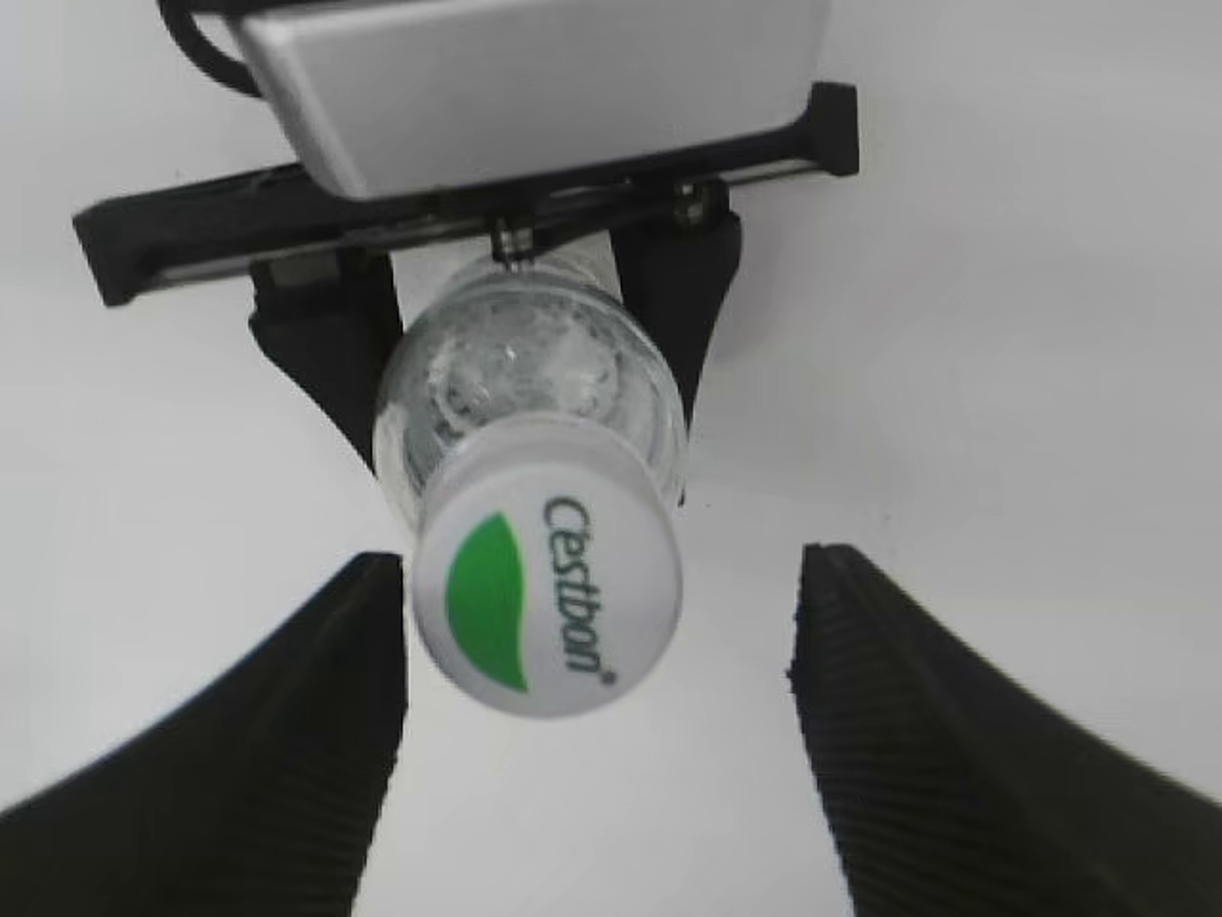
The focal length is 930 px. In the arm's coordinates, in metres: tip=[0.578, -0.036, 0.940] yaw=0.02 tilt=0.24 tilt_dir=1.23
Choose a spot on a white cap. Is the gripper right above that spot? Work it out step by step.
White cap: pixel (545, 587)
Spot straight below the gripper: (606, 619)
Gap right in the image ≈ -0.009 m
Gap up in the image ≈ 0.009 m
Image right, in the arm's axes = (cos(yaw), sin(yaw)) = (cos(0.02), sin(0.02)) = (1.000, 0.020)
Image up, in the arm's axes = (-sin(yaw), cos(yaw)) = (-0.020, 1.000)
Move = gap right * image right + gap up * image up = -0.009 * (1.000, 0.020) + 0.009 * (-0.020, 1.000) = (-0.009, 0.009) m
Goal = tip + move = (0.578, -0.036) + (-0.009, 0.009) = (0.569, -0.027) m
Distance to move = sqrt((-0.009)^2 + 0.009^2) = 0.013 m
Lined up (within 0.02 m)? 0.013 < 0.02, so yes
